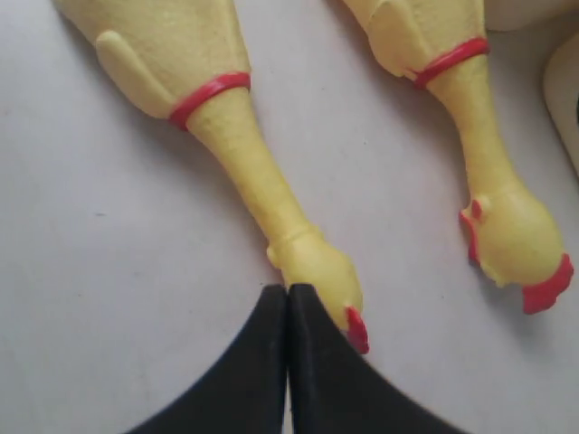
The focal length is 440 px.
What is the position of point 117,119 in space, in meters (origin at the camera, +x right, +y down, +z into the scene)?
(-0.104, -0.047, 0.271)

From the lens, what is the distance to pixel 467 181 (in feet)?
1.040

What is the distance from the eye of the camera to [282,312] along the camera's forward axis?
9.8 cm

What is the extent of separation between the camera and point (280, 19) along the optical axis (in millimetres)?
310

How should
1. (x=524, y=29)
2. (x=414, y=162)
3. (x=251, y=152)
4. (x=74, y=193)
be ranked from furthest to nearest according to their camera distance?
(x=524, y=29)
(x=414, y=162)
(x=74, y=193)
(x=251, y=152)

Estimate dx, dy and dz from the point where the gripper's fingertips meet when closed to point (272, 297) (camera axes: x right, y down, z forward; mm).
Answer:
(-3, -8, -14)

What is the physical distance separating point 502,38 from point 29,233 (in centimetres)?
35.7

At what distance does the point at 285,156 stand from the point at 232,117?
0.065m

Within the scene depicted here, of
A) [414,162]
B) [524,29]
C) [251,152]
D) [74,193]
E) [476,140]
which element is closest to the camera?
[251,152]

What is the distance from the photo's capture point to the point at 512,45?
0.351 meters

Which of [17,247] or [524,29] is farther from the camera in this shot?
[524,29]

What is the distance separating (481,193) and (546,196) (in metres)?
0.085

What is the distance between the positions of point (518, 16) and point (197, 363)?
12.59 inches

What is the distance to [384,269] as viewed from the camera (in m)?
0.291

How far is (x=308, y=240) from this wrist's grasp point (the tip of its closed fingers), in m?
0.112

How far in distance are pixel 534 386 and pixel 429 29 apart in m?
0.242

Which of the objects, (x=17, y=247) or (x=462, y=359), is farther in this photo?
(x=462, y=359)

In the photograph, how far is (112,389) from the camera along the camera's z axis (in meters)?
0.243

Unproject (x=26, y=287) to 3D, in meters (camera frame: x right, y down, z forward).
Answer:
(-0.142, 0.048, 0.243)

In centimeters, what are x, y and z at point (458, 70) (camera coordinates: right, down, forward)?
(10.3, -7.8, 27.3)

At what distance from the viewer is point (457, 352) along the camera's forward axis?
29.1 cm

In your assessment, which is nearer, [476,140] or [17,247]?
[17,247]

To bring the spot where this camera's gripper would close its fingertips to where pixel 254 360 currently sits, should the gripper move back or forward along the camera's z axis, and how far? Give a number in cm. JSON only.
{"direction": "back", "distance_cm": 4.0}

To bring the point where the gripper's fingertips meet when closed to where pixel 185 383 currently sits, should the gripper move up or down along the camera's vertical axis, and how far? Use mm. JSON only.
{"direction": "down", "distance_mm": 72}

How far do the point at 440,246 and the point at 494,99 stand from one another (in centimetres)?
12.3

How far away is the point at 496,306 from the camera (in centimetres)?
30.4

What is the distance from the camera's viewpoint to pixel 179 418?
6.3cm
